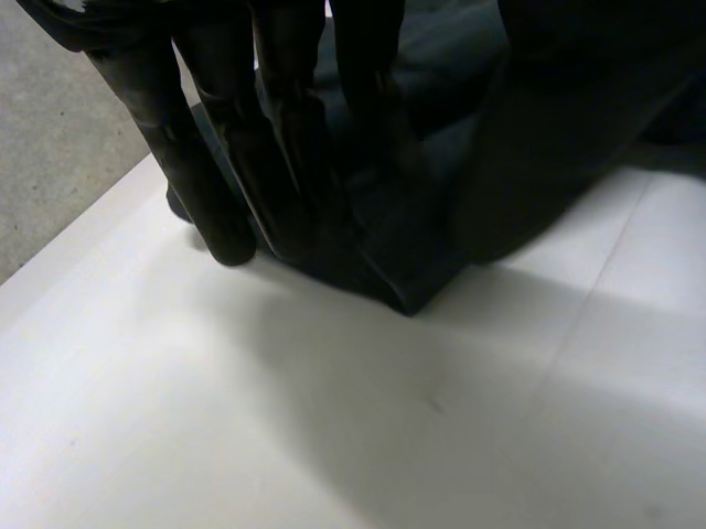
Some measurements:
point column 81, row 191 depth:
484 mm
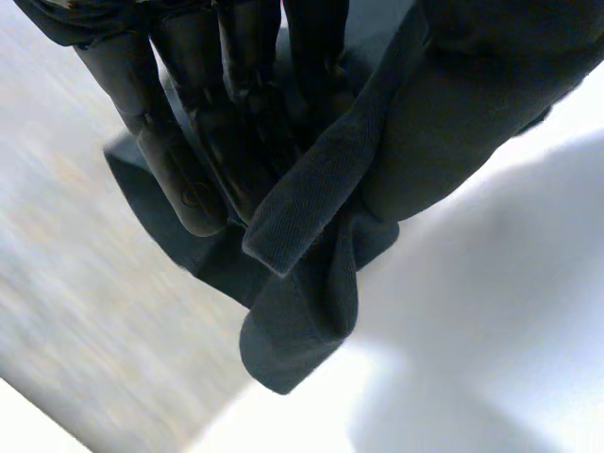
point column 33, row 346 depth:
629 mm
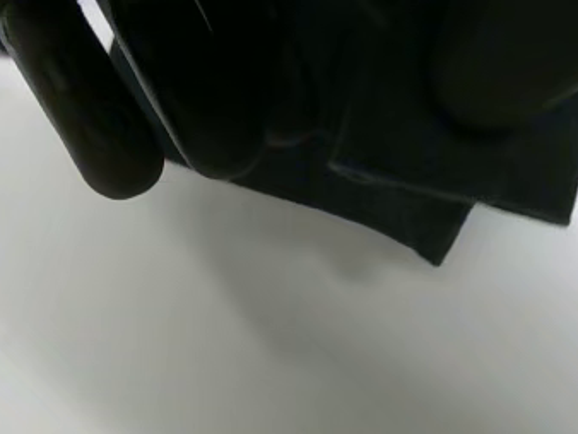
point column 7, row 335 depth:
235 mm
